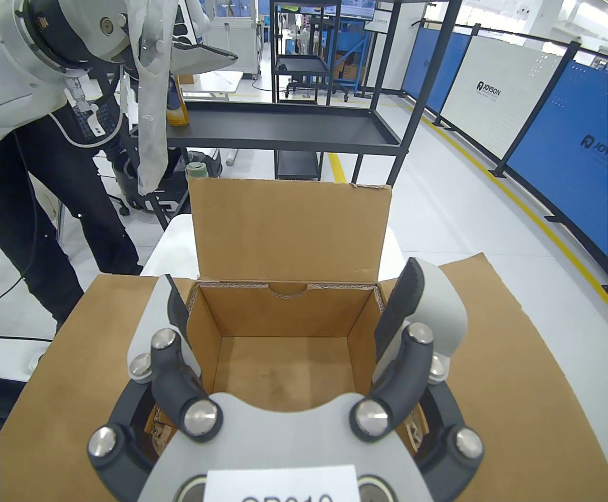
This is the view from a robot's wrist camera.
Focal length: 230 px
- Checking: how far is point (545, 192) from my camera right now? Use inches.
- 70.2 in
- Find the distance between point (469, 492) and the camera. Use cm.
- 15.3 cm
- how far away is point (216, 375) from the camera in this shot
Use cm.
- 34.3 cm
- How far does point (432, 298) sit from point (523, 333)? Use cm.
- 20.2 cm
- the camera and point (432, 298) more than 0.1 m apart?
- no
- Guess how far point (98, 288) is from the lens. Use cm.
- 25.3 cm
